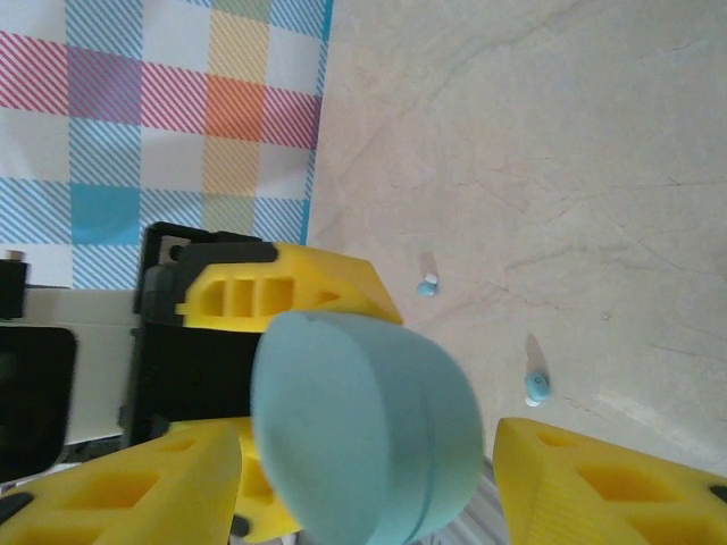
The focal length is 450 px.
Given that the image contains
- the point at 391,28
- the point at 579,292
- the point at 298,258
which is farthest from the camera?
the point at 391,28

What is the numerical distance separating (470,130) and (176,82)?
17.85 inches

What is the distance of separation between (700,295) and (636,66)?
0.150 m

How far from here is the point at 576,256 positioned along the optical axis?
32.1 cm

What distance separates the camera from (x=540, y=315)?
1.145 ft

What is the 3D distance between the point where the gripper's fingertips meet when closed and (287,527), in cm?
3.5

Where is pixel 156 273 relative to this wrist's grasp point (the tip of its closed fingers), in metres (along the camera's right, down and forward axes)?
(-0.067, -0.035, 0.052)

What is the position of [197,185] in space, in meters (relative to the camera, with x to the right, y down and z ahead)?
(-0.250, -0.137, 0.691)

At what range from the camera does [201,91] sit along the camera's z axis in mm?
657

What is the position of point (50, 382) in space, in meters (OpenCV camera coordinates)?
(-0.087, 0.031, 0.125)

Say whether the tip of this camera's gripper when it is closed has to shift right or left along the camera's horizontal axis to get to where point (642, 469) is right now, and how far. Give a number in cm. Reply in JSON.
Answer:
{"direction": "right", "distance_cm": 4.2}

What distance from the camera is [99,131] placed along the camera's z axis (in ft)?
2.000

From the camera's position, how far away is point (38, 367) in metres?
0.122

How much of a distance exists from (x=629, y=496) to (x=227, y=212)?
716 mm

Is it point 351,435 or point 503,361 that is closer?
point 351,435

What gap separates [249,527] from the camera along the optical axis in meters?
0.112

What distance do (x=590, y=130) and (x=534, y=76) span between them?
7.2 cm

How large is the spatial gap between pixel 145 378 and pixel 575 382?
292 mm

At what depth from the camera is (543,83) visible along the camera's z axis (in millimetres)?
344

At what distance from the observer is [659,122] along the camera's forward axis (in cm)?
27.2

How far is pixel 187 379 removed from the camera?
0.152 metres

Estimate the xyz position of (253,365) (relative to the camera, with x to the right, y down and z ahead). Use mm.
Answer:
(-39, 34, 167)

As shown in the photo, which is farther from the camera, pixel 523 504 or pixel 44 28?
pixel 44 28

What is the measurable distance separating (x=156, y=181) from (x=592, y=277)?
59.9 cm

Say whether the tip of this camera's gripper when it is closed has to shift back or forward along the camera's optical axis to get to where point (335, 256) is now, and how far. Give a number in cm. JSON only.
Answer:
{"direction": "forward", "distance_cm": 2.9}

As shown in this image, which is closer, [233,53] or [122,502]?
[122,502]

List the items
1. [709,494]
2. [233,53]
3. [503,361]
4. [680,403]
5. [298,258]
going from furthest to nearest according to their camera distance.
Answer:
[233,53]
[503,361]
[680,403]
[298,258]
[709,494]
